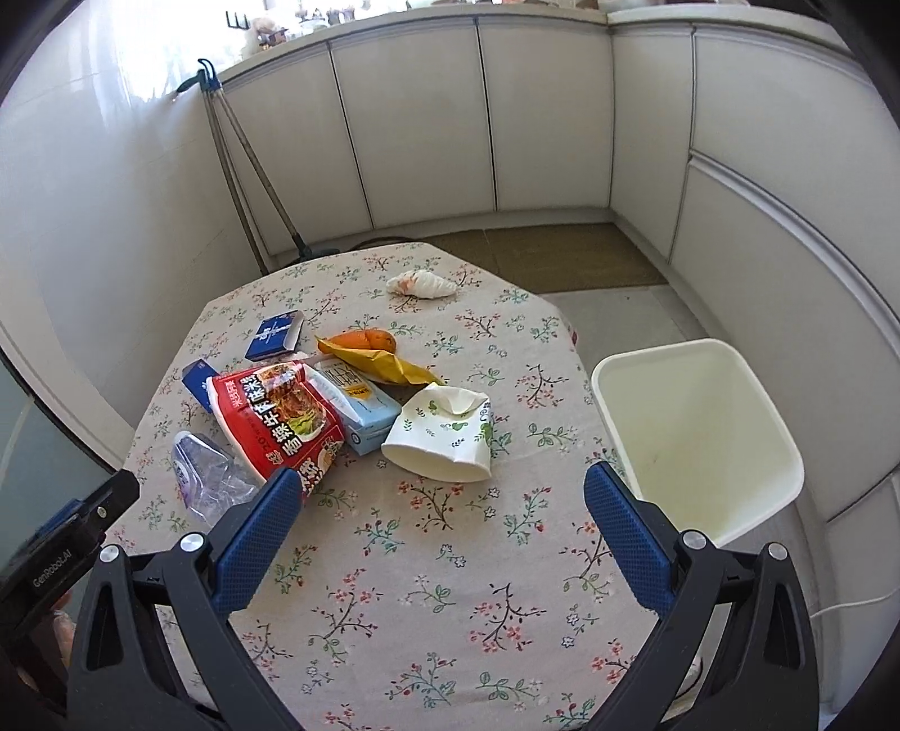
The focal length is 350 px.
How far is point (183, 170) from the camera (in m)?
0.583
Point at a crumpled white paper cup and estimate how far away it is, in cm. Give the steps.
Position in the image: (445, 436)
Endpoints: (394, 422), (490, 443)
Size in pixels = √((490 - 394)² + (443 - 422)²) = 98 px
True size ≈ 7.9 cm
Depth = focal length · true size / size in pixels = 350 · 7.9 / 98 = 28.2 cm
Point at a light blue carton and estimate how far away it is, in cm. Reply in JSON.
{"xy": [363, 414], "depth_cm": 28.3}
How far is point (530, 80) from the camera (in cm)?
69.4
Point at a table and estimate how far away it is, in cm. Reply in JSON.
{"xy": [450, 608], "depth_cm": 21.0}
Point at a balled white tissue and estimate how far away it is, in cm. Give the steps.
Position in the image: (422, 283)
Endpoints: (391, 278), (457, 290)
Size in pixels = √((457 - 391)² + (290 - 278)²) = 67 px
True size ≈ 9.0 cm
Depth = focal length · true size / size in pixels = 350 · 9.0 / 67 = 47.0 cm
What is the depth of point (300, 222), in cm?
99.7
